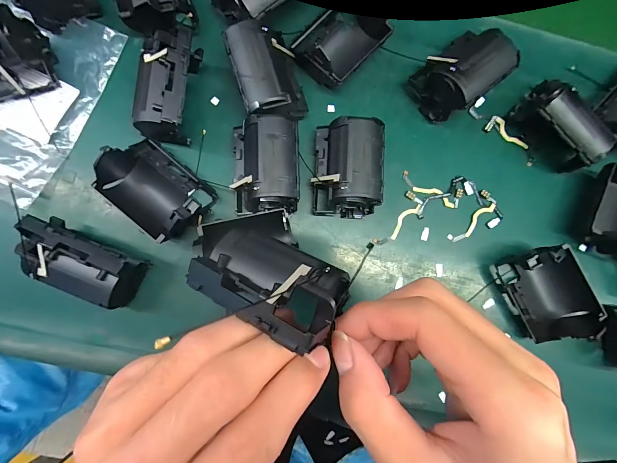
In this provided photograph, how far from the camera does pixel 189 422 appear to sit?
10.2 centimetres

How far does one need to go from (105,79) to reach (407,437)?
0.311 meters

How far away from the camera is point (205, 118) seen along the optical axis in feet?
0.836

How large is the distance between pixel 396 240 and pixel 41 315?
0.922 ft

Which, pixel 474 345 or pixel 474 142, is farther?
pixel 474 142

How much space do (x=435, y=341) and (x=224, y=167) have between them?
8.17 inches

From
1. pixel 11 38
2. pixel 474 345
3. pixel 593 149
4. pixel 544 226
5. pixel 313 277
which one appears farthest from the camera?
pixel 544 226

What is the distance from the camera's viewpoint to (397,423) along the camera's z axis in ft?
0.393

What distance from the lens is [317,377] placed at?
128mm

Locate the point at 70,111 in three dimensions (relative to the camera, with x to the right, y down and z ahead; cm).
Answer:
(-18.5, -9.3, 24.3)

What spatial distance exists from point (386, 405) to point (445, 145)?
0.224 meters

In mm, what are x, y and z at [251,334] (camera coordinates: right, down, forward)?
(-24, 42, 129)

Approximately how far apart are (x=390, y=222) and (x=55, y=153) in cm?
27.1

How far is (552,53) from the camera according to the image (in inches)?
11.04

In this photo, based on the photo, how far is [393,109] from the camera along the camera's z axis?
0.267 meters

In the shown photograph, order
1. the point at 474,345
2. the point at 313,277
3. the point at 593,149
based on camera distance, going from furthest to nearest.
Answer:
the point at 593,149
the point at 313,277
the point at 474,345

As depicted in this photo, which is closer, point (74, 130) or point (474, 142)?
point (74, 130)

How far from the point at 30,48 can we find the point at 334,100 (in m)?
0.233

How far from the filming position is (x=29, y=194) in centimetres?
23.0

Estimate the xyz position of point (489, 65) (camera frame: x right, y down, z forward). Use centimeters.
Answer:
(13.8, -12.7, 23.8)

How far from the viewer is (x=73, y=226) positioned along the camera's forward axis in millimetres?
244

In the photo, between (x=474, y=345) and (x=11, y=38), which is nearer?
(x=474, y=345)

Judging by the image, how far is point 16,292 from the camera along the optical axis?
9.26 inches
